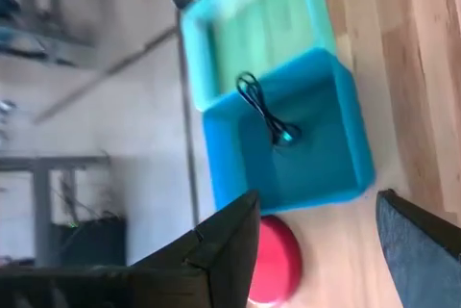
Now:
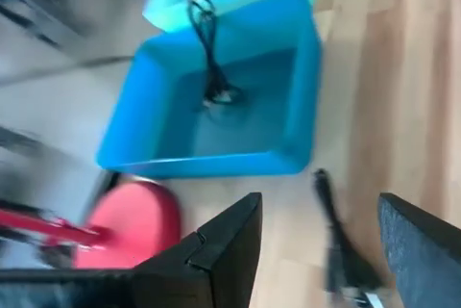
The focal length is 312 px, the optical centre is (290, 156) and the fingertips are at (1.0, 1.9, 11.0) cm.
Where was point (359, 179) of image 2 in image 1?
[417, 187]
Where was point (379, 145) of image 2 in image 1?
[425, 156]
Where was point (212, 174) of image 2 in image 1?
[305, 207]
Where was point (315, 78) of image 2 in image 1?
[357, 109]
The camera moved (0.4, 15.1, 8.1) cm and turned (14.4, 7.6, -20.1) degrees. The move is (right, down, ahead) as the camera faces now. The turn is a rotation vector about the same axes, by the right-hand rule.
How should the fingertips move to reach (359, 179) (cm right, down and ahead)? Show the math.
Match in image 1: (417, 187)
Lens distortion: small
Without the rotation = (417, 187) rotated by (-14.4, -7.6, 20.1) degrees = (346, 303)
Parallax in y = 303 - 179 = 124 px
Pixels from centre = 303 - 156 = 147 px
Depth = (focal length × move down - pixels from centre × move ahead) / parallax = (312 × 15.1 - 147 × 8.1) / 124 = (4711.2 - 1190.7) / 124 = 3520.5 / 124 = 28.4 cm
Right of the camera = (x - centre x) × depth / focal length = (359 - 290) × 28.4 / 312 = 6.3 cm
Down from the camera = (y - centre y) × depth / focal length = (179 - 156) × 28.4 / 312 = 2.1 cm
Offset = (right, down, depth) - fingertips = (6.3, 2.1, 28.4) - (1.0, 1.9, 11.0) = (5.3, 0.2, 17.4) cm
Between the fingers? no
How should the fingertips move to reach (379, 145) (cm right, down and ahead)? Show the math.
Match in image 1: (425, 156)
Lens distortion: small
Without the rotation = (425, 156) rotated by (-14.4, -7.6, 20.1) degrees = (362, 273)
Parallax in y = 273 - 145 = 128 px
Pixels from centre = 273 - 156 = 117 px
Depth = (focal length × move down - pixels from centre × move ahead) / parallax = (312 × 15.1 - 117 × 8.1) / 128 = (4711.2 - 947.7) / 128 = 3763.5 / 128 = 29.4 cm
Right of the camera = (x - centre x) × depth / focal length = (379 - 290) × 29.4 / 312 = 8.4 cm
Down from the camera = (y - centre y) × depth / focal length = (145 - 156) × 29.4 / 312 = -1.0 cm
Offset = (right, down, depth) - fingertips = (8.4, -1.0, 29.4) - (1.0, 1.9, 11.0) = (7.4, -2.9, 18.4) cm
Between the fingers? no
